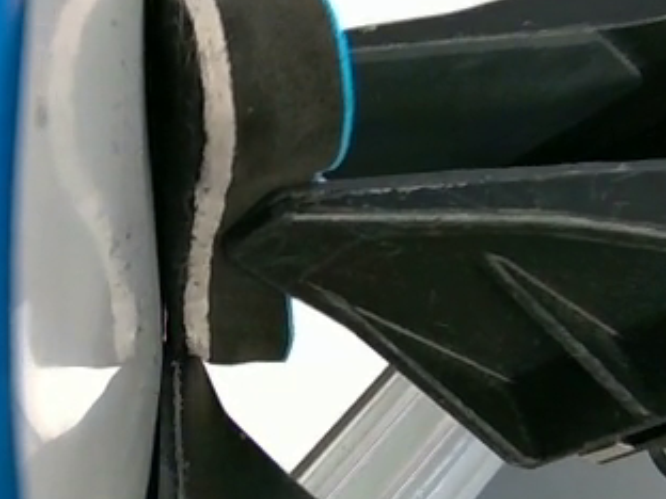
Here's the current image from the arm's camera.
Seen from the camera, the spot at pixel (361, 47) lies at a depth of 14.0 cm.
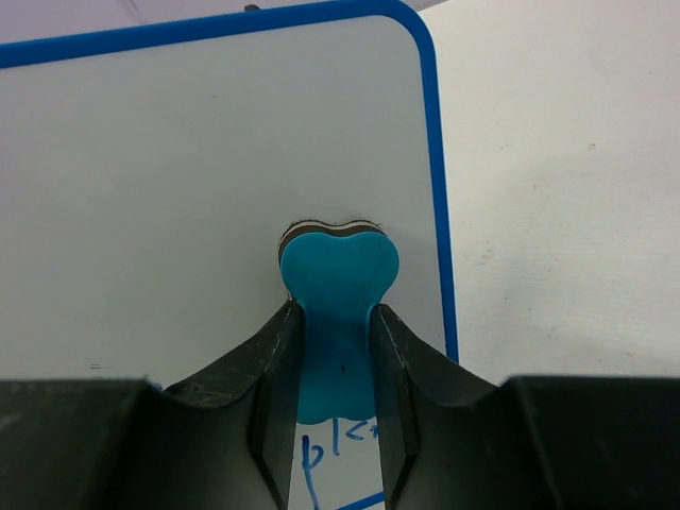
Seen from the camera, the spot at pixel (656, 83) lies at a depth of 24.8 cm.
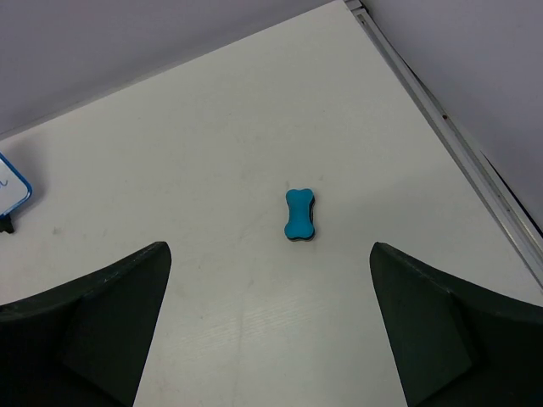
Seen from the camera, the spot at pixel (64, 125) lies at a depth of 64.7 cm.
